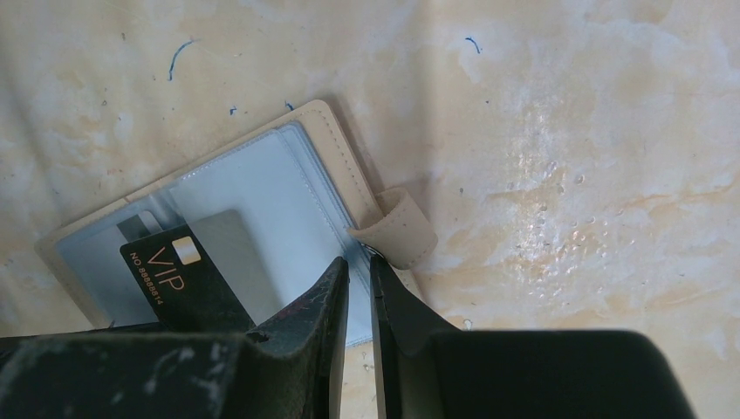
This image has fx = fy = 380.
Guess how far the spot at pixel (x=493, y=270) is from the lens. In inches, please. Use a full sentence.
Looking through the camera, the spot at pixel (x=493, y=270) is about 5.8 in away.
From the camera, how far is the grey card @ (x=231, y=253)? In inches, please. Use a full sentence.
The estimated depth of the grey card @ (x=231, y=253) from the camera is 6.1 in.
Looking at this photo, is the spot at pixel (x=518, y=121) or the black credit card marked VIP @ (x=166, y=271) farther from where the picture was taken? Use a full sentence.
As for the spot at pixel (x=518, y=121) and the black credit card marked VIP @ (x=166, y=271), the farther away is the black credit card marked VIP @ (x=166, y=271).
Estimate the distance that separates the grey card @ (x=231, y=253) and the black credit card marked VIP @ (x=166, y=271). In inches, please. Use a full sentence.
Taking depth into account, the grey card @ (x=231, y=253) and the black credit card marked VIP @ (x=166, y=271) are 1.2 in apart.
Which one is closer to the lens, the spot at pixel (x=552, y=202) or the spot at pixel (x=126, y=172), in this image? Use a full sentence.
Looking at the spot at pixel (x=552, y=202) and the spot at pixel (x=126, y=172), the camera sits closer to the spot at pixel (x=552, y=202).
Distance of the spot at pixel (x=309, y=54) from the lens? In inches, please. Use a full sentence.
The z-distance from the camera to the spot at pixel (x=309, y=54) is 5.2 in.
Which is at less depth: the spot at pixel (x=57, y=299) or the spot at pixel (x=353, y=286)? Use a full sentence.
In the comparison between the spot at pixel (x=57, y=299) and the spot at pixel (x=353, y=286), the closer to the camera is the spot at pixel (x=353, y=286).
